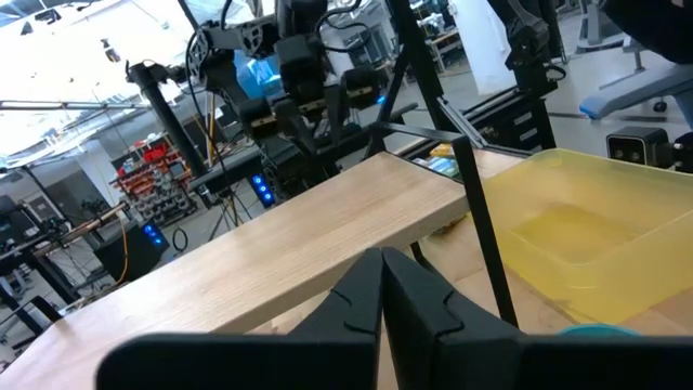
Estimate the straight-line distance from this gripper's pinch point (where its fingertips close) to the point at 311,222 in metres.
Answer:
0.21

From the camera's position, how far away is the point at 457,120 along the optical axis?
71.4 centimetres

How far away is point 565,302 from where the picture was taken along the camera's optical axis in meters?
0.28

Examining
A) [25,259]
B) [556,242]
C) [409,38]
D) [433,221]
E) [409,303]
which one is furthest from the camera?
[25,259]

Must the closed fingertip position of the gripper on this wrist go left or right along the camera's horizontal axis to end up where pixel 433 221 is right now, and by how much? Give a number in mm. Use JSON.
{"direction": "right", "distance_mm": 47}

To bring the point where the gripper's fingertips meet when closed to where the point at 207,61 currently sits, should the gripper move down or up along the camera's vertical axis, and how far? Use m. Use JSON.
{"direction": "up", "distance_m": 0.272}

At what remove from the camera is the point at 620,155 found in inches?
15.27

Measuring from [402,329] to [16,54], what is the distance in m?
5.03

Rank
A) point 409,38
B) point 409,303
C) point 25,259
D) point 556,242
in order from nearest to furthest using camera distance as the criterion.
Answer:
point 409,303 → point 556,242 → point 409,38 → point 25,259

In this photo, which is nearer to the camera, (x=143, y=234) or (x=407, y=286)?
(x=407, y=286)

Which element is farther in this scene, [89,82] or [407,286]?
[89,82]

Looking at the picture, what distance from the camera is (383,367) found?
0.31m

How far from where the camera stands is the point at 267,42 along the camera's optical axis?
0.51 metres

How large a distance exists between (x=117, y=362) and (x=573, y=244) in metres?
0.39

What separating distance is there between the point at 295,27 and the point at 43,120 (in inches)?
182.29

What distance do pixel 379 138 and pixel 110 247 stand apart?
3915 mm

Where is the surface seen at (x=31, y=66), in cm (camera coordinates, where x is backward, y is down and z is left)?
(-356.7, -135.1, 326.3)

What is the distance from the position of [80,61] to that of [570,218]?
4776 millimetres

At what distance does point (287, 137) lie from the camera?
477mm

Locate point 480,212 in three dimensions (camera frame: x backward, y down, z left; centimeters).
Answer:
(-23.5, 1.0, -8.7)

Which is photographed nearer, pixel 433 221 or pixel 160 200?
pixel 433 221

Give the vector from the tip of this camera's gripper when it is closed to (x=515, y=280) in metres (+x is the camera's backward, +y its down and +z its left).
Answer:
(-0.224, 0.059, -0.149)

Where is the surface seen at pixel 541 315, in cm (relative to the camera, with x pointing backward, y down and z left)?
(-28.7, 9.7, -15.8)

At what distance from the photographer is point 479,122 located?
30.37 inches

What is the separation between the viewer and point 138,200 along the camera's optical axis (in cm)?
418.2

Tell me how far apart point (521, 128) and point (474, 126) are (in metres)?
0.12

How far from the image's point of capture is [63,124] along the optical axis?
12.543 ft
